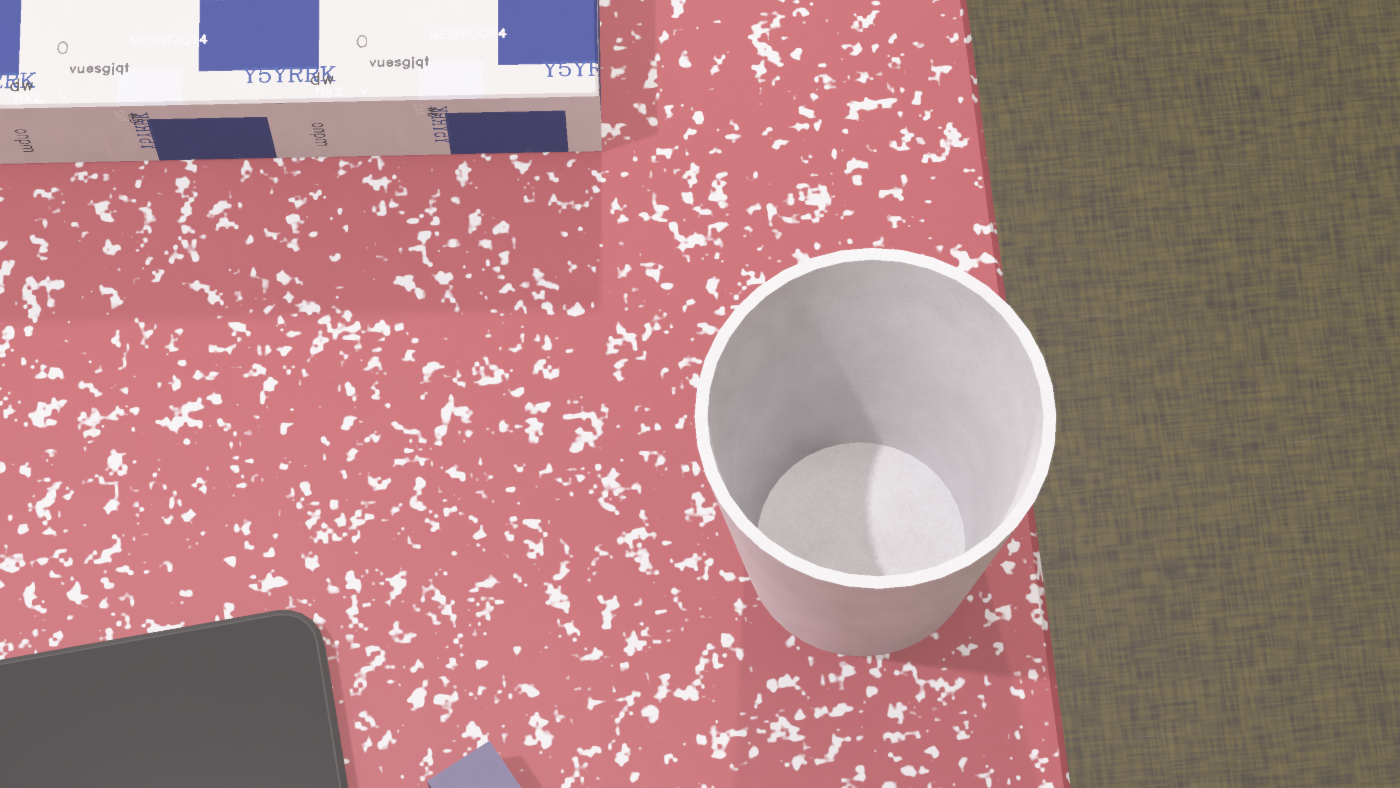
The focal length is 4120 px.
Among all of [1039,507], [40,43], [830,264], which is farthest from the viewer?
[1039,507]

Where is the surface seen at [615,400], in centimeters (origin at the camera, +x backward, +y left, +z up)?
(-108.5, 2.2, -0.2)

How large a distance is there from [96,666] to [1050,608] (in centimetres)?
103.5

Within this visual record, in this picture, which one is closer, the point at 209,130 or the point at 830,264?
the point at 830,264

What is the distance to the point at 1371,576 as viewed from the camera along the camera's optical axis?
6.688 feet

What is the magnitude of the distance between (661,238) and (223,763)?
18.4 centimetres

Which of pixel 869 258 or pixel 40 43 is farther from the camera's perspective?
pixel 40 43

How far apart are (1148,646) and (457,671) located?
3.307 feet

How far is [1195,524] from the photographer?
2.048 metres

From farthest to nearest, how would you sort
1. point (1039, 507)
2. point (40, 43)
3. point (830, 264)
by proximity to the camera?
point (1039, 507) > point (40, 43) > point (830, 264)

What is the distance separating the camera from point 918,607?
0.999m

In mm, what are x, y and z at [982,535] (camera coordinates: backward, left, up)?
(-1040, -71, -36)

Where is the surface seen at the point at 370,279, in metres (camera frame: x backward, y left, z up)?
(-1.097, 0.088, 0.030)

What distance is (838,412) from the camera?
3.479 feet

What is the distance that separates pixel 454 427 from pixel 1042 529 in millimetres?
994

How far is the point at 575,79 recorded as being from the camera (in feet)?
3.529

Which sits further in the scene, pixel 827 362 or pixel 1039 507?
pixel 1039 507

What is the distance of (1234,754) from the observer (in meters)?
2.008

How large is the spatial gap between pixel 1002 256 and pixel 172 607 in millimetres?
1078

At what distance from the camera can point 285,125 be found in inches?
42.84

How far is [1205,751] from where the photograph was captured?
2.008 meters

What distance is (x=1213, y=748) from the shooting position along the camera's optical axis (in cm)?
200.9

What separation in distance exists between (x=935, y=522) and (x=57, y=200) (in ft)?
0.823
